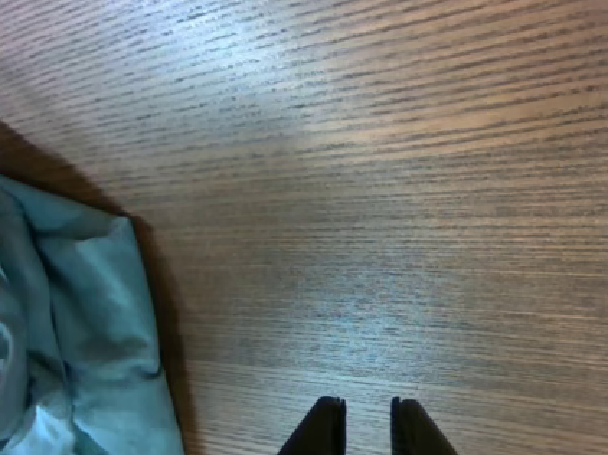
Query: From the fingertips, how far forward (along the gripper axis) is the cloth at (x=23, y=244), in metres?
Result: 0.105 metres.
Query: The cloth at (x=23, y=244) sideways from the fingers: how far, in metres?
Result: 0.145 metres to the left.
